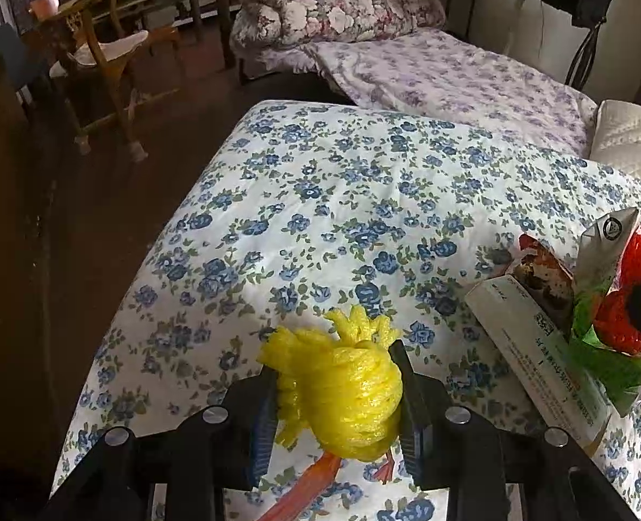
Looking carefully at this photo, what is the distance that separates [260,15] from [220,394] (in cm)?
117.5

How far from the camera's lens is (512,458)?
0.191 feet

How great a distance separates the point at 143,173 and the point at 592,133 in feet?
4.87

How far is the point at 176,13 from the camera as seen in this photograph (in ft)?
7.35

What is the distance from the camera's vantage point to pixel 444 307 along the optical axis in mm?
180

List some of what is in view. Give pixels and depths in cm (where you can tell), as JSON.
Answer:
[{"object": "flowered bed cover", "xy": [337, 202], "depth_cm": 23.1}, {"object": "yellow foam net", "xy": [343, 398]}, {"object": "green wrapper", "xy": [603, 365], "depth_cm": 10.0}, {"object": "orange strip", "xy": [283, 512]}, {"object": "white carton", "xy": [538, 360], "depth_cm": 12.5}]

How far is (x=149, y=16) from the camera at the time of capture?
82.41 inches

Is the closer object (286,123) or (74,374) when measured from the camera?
(286,123)

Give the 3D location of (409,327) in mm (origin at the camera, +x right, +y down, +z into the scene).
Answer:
(48, 36, 173)

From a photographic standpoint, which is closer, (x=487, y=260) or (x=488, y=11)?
(x=487, y=260)

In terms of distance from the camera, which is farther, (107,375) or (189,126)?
(189,126)

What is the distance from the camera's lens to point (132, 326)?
6.95 inches

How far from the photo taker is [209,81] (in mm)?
1538

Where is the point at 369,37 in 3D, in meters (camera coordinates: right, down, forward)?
(0.169, -0.819, 1.020)

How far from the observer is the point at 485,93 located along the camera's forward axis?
2.521 ft

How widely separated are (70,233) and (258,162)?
107.7cm

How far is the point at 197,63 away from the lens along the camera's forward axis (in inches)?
68.24

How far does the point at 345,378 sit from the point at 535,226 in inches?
8.40
